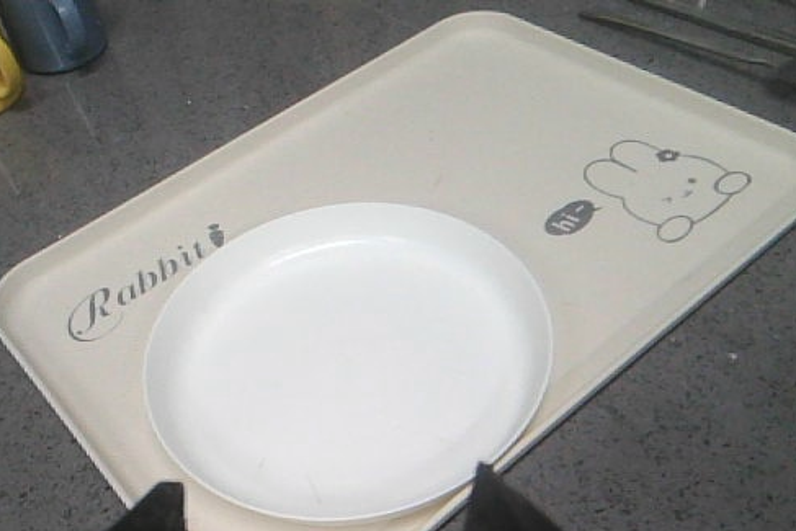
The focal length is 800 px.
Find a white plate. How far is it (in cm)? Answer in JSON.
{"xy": [355, 352], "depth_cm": 37.7}
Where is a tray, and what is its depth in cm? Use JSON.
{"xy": [635, 188], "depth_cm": 42.5}
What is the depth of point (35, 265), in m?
0.44
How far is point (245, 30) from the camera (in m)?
0.60
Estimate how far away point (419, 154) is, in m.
0.47
